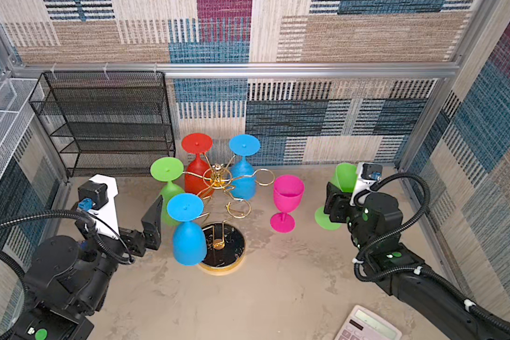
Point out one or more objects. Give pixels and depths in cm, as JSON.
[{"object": "magenta plastic wine glass", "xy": [288, 190], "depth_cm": 95.6}, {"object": "black mesh shelf rack", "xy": [82, 114], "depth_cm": 109.0}, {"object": "pink calculator", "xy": [363, 334], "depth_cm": 84.5}, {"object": "red plastic wine glass", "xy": [197, 178], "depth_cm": 79.7}]
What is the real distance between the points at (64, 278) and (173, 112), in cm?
76.9
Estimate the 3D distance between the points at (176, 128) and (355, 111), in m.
0.57
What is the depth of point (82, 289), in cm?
45.8
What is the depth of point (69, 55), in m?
0.94
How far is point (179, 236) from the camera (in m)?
0.80
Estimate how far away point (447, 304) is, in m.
0.51
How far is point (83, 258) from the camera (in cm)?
41.9
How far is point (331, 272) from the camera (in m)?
0.97
